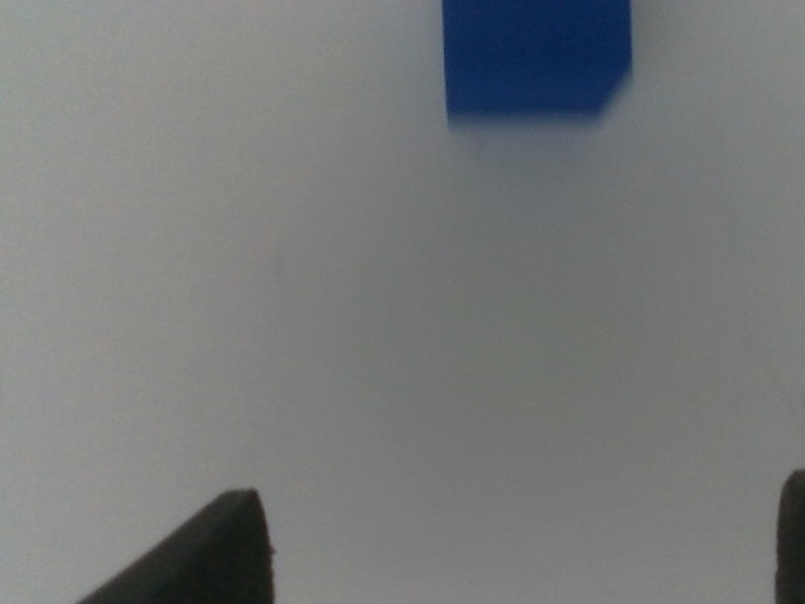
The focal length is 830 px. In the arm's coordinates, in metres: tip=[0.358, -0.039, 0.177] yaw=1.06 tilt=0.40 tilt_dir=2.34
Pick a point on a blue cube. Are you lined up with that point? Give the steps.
Blue cube: at (535, 52)
Where the gripper would land: (468, 441)
Gap right in the image ≈ 0.017 m
Gap up in the image ≈ 0.102 m
Image right, in the arm's axes = (cos(yaw), sin(yaw)) = (cos(1.06), sin(1.06)) = (0.489, 0.872)
Image up, in the arm's axes = (-sin(yaw), cos(yaw)) = (-0.872, 0.489)
Move = gap right × image right + gap up × image up = 0.017 × (0.489, 0.872) + 0.102 × (-0.872, 0.489) = (-0.081, 0.065) m
New position = tip + move = (0.358, -0.039) + (-0.081, 0.065) = (0.277, 0.026) m
Distance to move = √((-0.081)² + 0.065²) = 0.104 m
Lined up (within 0.02 m)? 0.104 ≥ 0.02, so no
